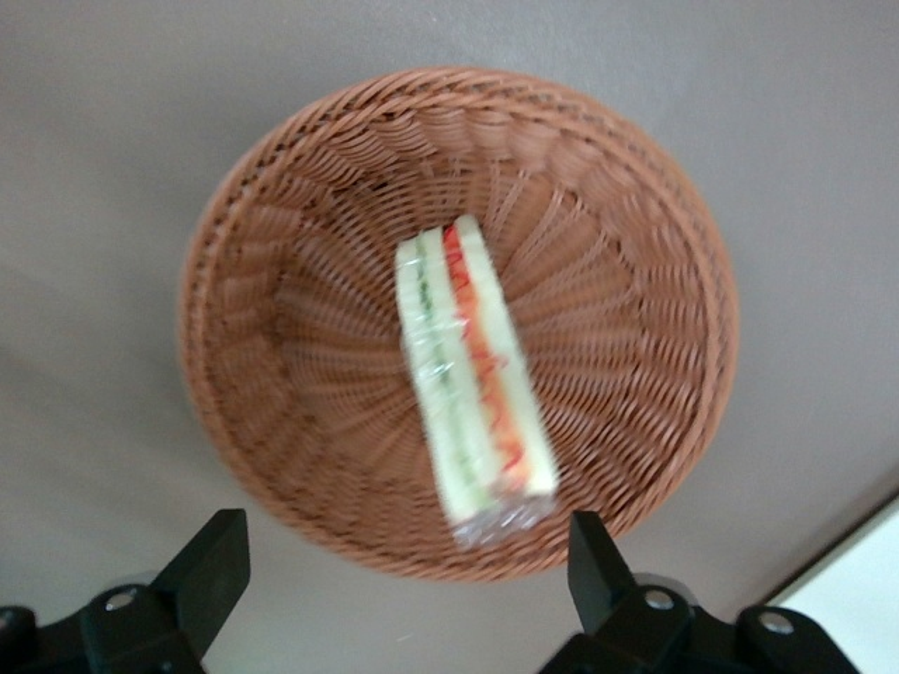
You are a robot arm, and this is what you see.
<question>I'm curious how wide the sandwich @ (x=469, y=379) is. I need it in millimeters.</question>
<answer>Probably around 51 millimeters.</answer>
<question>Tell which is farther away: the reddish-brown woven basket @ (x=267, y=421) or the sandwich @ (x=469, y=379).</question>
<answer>The reddish-brown woven basket, I'd say.</answer>
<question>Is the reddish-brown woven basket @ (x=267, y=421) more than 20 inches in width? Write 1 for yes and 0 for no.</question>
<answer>0</answer>
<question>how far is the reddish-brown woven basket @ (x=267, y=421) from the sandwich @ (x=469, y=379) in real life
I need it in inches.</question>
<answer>My estimate is 5.9 inches.</answer>
